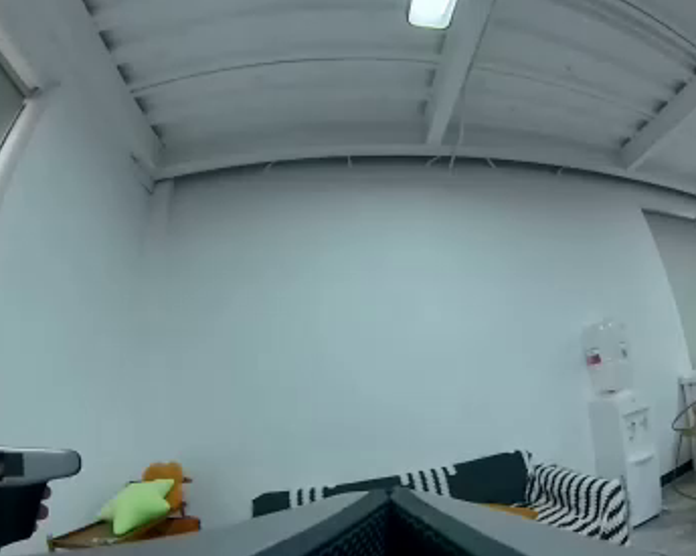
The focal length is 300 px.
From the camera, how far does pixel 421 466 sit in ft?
4.481

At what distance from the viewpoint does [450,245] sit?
6.277ft

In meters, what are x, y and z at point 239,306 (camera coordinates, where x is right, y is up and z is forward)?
(-0.628, -0.150, 1.763)

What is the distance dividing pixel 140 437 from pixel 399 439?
4.802 feet

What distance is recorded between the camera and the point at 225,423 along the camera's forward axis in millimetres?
1487

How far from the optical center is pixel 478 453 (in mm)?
1376

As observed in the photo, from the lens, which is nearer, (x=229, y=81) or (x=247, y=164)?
(x=229, y=81)

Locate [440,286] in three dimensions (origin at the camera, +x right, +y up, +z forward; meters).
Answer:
(0.550, -0.038, 1.797)

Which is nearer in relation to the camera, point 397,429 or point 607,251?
point 397,429

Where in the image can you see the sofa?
(523, 484)

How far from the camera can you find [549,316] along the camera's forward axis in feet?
5.599

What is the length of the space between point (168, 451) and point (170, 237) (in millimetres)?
1327

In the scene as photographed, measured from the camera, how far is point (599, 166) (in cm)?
207.4

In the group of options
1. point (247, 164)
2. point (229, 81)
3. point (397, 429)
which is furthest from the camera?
point (247, 164)

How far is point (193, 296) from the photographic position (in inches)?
70.82

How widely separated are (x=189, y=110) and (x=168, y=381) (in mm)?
1623

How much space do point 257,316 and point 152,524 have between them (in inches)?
45.27

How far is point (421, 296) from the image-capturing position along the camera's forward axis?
176.8cm
